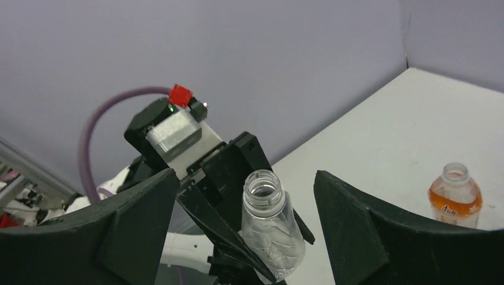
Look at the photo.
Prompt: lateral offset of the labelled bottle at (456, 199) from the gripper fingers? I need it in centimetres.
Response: right by 29.4

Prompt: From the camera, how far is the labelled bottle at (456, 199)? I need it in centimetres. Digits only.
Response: 35.9

